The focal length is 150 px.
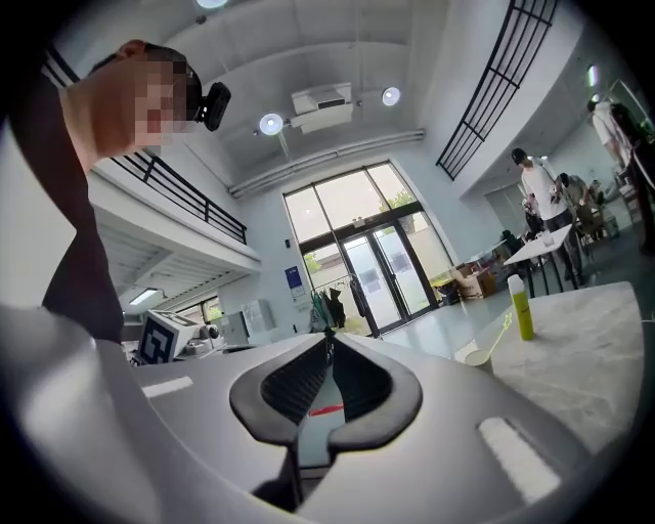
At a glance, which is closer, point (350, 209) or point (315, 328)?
point (315, 328)

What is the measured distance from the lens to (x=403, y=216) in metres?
3.783

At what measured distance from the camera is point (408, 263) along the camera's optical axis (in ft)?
11.504

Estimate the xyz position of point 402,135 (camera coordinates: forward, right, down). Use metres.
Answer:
(3.690, 2.213, -3.730)

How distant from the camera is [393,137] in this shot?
373.0 cm

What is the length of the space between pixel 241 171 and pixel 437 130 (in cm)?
610.6

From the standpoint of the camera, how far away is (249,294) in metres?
3.372

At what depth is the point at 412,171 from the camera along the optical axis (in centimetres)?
381.9

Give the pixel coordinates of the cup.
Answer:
(477, 355)

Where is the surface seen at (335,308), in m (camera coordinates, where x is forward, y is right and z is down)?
(2.915, 0.111, 0.963)

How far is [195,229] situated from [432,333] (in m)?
3.964

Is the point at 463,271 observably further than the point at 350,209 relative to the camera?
No

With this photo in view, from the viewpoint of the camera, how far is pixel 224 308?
10.974 feet

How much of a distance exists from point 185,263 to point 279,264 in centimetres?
196.6

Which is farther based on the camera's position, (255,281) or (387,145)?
(387,145)

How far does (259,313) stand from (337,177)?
4.121m

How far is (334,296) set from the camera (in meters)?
3.072

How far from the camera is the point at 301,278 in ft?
10.943
